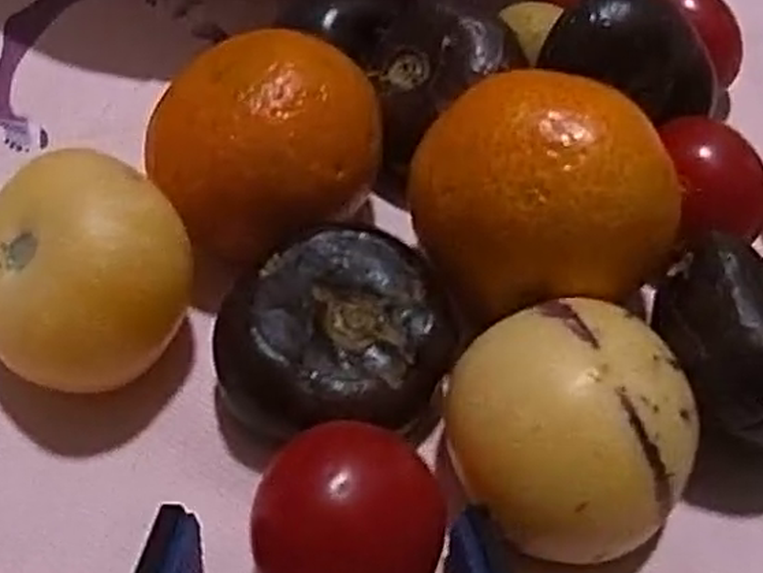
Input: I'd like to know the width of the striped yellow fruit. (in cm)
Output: 4
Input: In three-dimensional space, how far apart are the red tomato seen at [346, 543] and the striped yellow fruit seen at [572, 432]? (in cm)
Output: 3
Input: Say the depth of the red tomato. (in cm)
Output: 11
